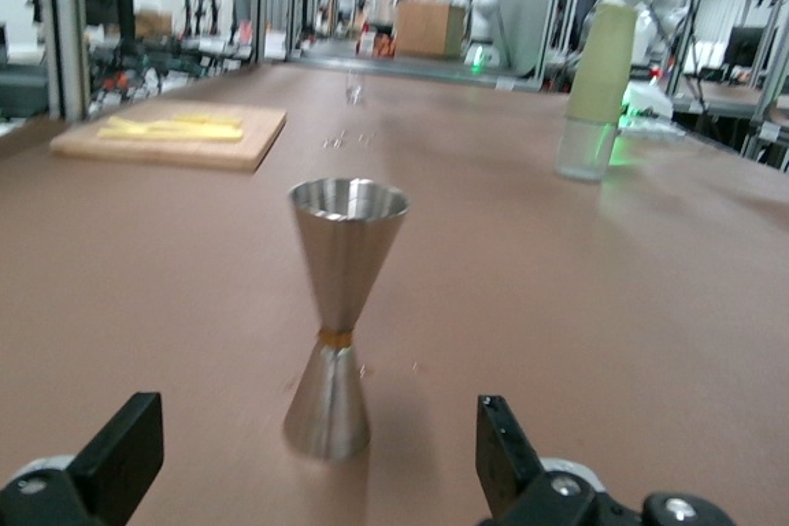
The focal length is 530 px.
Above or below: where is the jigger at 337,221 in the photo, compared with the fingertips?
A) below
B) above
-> B
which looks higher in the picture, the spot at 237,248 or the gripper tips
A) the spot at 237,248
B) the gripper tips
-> A
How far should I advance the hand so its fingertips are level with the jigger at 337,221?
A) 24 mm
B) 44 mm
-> A
